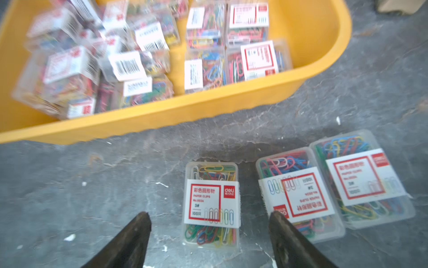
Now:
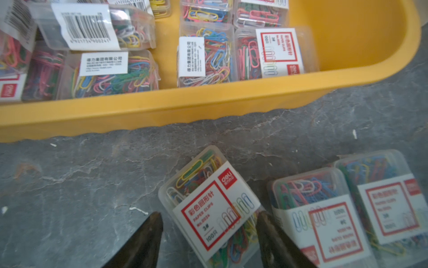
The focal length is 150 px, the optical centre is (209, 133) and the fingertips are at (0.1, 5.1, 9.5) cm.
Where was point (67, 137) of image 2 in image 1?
[117, 137]
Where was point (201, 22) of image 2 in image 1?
[201, 47]
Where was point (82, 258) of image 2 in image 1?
[127, 214]
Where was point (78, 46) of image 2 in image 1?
[122, 78]
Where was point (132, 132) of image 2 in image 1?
[157, 131]
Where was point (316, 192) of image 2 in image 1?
[291, 166]
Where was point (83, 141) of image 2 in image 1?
[126, 139]
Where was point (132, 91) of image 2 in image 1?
[154, 101]
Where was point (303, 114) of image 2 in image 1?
[288, 107]
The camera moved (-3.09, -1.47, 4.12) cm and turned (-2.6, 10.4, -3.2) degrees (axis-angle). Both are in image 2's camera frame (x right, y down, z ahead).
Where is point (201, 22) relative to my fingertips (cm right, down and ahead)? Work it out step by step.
Same point in image 1: (201, 47)
Lens distortion: small
Corrected for the turn = (201, 47) rotated by (2.6, -10.4, 3.2) degrees = (178, 34)
Parallax in x = 178 - 201 = -23 px
Pixels from centre = 178 - 209 = -31 px
Depth = (focal length × move right - pixels from centre × move ahead) / parallax = (150 × (-3.09) - (-31) × 4.12) / (-23) = (-463.5 - (-127.72)) / (-23) = -335.78 / (-23) = 14.6 cm
Right of the camera ≈ -0.7 cm
Down from the camera ≈ -10.1 cm
From the fingertips = (right, down, depth) - fingertips = (-0.7, -10.1, 14.6) - (0.1, 5.1, 9.5) = (-0.8, -15.2, 5.1) cm
Between the fingers? no
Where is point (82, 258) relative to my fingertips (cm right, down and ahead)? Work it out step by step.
Same point in image 1: (127, 214)
Lens distortion: small
Corrected for the turn = (127, 214) rotated by (2.6, -10.4, 3.2) degrees = (85, 209)
Parallax in y = 209 - 258 = -49 px
Pixels from centre = 209 - 133 = 76 px
Depth = (focal length × move down - pixels from centre × move ahead) / parallax = (150 × (-1.47) - 76 × 4.12) / (-49) = (-220.5 - 313.12) / (-49) = -533.62 / (-49) = 10.9 cm
Right of the camera ≈ -9.3 cm
Down from the camera ≈ 8.4 cm
From the fingertips = (right, down, depth) - fingertips = (-9.3, 8.4, 10.9) - (0.1, 5.1, 9.5) = (-9.4, 3.3, 1.4) cm
Between the fingers? no
